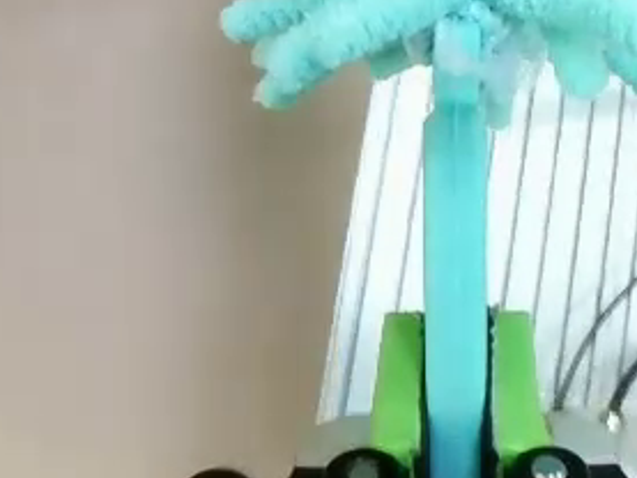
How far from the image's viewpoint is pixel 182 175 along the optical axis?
49.4 centimetres

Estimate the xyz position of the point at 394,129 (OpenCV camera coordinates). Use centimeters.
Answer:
(6.1, -8.8, 66.8)

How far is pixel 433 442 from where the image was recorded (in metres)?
0.123

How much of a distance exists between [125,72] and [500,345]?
1.330 ft

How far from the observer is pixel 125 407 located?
0.483 metres

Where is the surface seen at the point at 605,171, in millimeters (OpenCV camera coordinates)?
(252, -57, 701)

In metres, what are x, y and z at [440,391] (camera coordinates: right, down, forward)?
(0.018, 0.023, 0.123)

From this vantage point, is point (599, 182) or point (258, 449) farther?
point (599, 182)

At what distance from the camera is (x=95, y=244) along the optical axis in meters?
0.483

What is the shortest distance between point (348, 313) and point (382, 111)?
6.45 inches

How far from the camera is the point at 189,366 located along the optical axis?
49.1 centimetres

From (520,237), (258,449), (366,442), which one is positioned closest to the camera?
(366,442)

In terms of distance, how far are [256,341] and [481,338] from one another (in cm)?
38.5

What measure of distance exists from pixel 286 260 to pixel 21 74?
19.6cm

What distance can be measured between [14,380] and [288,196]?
0.200 m

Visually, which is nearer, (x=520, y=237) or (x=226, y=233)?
(x=226, y=233)

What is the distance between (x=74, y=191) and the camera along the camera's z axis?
1.579ft

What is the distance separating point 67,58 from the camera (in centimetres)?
48.1

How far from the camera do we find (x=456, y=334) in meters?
0.123

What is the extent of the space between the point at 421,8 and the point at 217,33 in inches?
16.75

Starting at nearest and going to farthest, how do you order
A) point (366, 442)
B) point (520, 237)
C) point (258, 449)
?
point (366, 442) < point (258, 449) < point (520, 237)

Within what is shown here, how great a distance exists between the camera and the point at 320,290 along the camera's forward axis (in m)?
0.508
